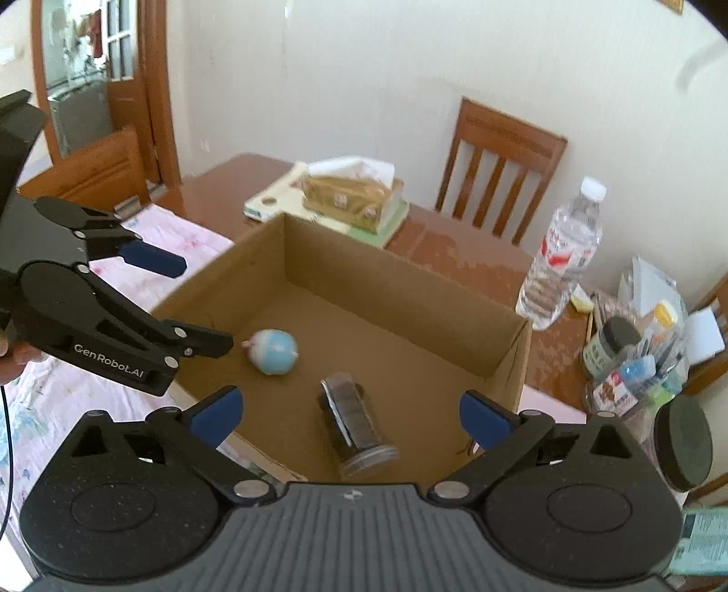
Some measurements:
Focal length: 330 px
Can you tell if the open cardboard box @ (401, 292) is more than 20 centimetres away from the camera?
Yes.

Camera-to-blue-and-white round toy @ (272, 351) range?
31.5 centimetres.

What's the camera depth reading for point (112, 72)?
149.9 centimetres.

